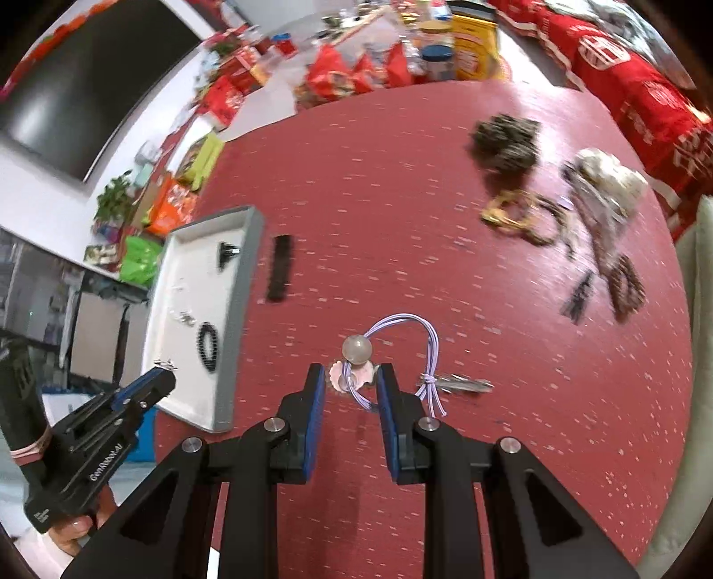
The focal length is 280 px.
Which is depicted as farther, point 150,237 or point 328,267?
point 150,237

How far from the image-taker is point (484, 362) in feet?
0.705

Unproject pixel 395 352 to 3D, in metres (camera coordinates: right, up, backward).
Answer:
(0.043, -0.045, -0.247)

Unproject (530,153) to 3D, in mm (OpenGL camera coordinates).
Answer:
(185, 153, -202)

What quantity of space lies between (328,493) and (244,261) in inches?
11.12

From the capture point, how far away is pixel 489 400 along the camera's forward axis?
20.4 centimetres

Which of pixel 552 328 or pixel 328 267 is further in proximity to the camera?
pixel 328 267

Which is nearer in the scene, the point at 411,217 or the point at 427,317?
the point at 427,317

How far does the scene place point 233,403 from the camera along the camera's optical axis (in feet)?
0.973

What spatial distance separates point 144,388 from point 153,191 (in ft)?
5.521

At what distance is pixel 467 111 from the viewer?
28.9 cm

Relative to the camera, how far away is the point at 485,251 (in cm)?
23.9

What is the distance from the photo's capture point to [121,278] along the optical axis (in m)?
1.100

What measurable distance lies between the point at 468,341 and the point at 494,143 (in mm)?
219

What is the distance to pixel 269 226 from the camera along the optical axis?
352 mm

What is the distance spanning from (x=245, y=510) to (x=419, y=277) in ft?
0.797

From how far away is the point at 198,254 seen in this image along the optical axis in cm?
39.5

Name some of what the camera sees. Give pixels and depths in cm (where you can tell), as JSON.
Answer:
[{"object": "lilac hair tie", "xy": [401, 325]}, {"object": "clear bead", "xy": [355, 348]}, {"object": "silver hairpin", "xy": [459, 383], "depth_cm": 21.2}]
